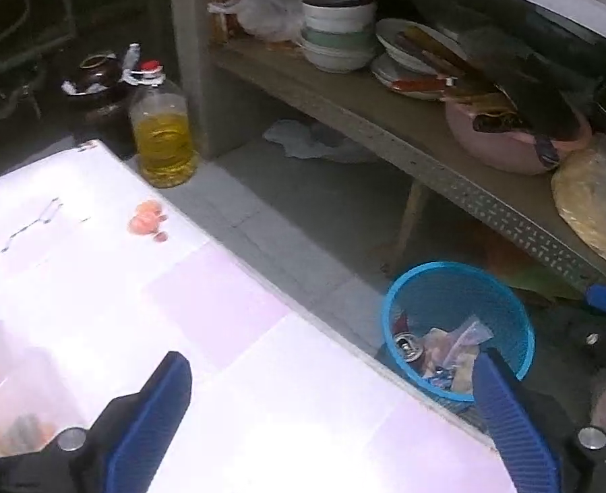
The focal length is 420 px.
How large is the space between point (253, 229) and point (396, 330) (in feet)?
1.553

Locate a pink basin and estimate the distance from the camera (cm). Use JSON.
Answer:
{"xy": [513, 143], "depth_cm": 55.0}

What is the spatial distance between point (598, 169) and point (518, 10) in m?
0.419

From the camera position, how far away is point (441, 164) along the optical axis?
624 millimetres

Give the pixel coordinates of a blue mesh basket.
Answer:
[456, 270]

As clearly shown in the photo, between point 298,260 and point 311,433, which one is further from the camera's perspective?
point 298,260

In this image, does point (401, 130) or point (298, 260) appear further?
point (298, 260)

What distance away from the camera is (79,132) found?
109.0 centimetres

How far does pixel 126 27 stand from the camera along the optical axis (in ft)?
4.064

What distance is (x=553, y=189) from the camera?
573 mm

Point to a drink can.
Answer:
[409, 344]

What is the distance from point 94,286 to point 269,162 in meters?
0.941

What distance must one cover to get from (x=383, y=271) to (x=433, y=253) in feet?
0.432

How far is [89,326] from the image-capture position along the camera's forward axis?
0.286 meters

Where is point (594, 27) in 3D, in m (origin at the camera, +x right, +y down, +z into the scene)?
(0.296, -0.230, 0.305)

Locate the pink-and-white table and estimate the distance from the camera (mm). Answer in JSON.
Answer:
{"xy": [224, 292], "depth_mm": 315}

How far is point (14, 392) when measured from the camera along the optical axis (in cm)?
24.1

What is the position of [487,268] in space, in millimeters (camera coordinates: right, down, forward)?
(380, 45, 800)

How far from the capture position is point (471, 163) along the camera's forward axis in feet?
2.049

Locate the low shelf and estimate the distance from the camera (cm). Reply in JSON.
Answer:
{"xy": [331, 103], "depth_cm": 74.9}

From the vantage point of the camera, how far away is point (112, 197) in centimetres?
38.5
